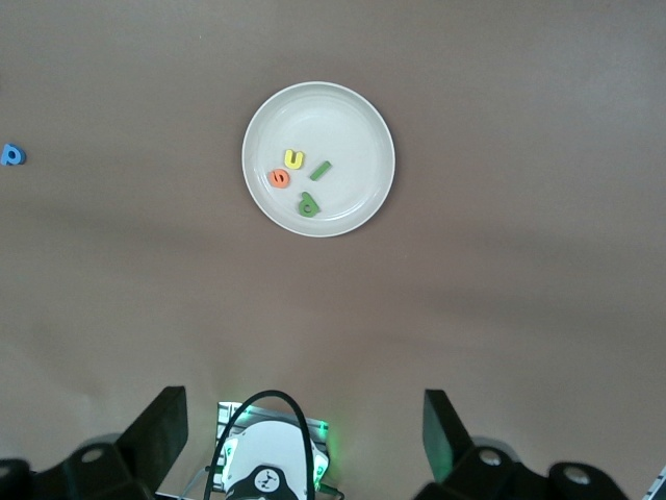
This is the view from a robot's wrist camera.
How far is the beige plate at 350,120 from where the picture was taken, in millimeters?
515 mm, roughly.
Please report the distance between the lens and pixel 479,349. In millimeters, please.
621 mm from the camera.
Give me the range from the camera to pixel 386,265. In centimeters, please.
I'd estimate 58.6 cm.
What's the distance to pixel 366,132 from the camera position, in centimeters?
I'd say 51.9 cm.
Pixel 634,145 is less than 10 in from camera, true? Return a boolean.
false
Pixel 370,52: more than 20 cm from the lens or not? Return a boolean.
true
